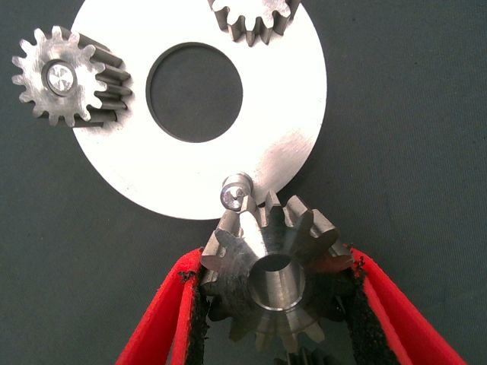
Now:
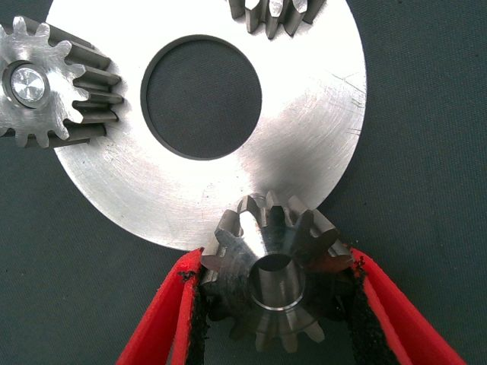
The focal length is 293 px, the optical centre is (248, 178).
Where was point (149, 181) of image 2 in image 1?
[151, 159]
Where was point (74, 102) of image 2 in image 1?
[95, 92]
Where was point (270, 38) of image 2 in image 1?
[250, 45]
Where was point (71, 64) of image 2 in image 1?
[94, 62]
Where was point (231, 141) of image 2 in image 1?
[218, 128]
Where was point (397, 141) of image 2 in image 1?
[354, 131]
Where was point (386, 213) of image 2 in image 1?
[345, 190]
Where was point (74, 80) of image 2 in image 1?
[96, 75]
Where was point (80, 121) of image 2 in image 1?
[99, 106]
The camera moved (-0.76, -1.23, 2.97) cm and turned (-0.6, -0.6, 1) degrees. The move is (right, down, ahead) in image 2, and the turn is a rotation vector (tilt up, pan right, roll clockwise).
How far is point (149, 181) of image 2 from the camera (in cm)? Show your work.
In image 1: (151, 159)
Lens distortion: small
Corrected for the turn = (151, 159) rotated by (0.6, 0.6, -1) degrees = (154, 158)
Disparity in y = 158 - 181 = -23 px
Pixels from centre = 158 - 178 = -20 px
Depth = (focal length * move down - pixels from centre * move ahead) / disparity = (293 * (-1.23) - (-20) * 2.97) / (-23) = (-360.39 - (-59.4)) / (-23) = -300.99 / (-23) = 13.1 cm
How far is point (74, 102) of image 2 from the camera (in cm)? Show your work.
In image 1: (95, 92)
Lens distortion: small
Corrected for the turn = (95, 92) rotated by (0.6, 0.6, -1) degrees = (97, 92)
Disparity in x = 97 - 74 = 23 px
Pixels from centre = 97 - 248 = -151 px
Depth = (focal length * move right - pixels from centre * move ahead) / disparity = (293 * (-0.76) - (-151) * 2.97) / 23 = (-222.68 - (-448.47)) / 23 = 225.79 / 23 = 9.8 cm
